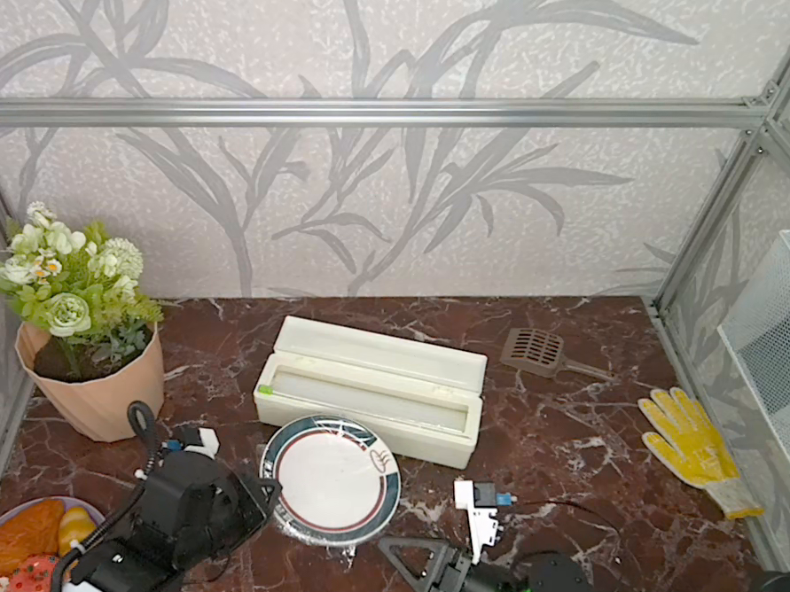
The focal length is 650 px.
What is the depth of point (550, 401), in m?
1.09
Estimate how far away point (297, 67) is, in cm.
93.2
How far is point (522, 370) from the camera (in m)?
1.13
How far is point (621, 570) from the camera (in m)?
0.90
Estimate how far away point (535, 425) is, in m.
1.06
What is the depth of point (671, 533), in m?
0.94
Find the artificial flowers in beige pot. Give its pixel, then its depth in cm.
(88, 338), 92.8 cm
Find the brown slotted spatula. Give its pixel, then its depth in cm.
(536, 350), 112.7 cm
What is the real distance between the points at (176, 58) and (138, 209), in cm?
28.0
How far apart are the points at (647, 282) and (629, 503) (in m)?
0.49
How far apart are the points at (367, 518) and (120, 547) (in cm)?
31.6
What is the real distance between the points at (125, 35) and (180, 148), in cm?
17.9
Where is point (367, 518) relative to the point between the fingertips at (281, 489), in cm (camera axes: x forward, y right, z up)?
-0.2, 10.7, -3.6
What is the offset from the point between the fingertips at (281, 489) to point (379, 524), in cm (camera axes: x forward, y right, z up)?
-1.2, 12.1, -4.0
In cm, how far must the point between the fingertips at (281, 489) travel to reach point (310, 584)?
17.2
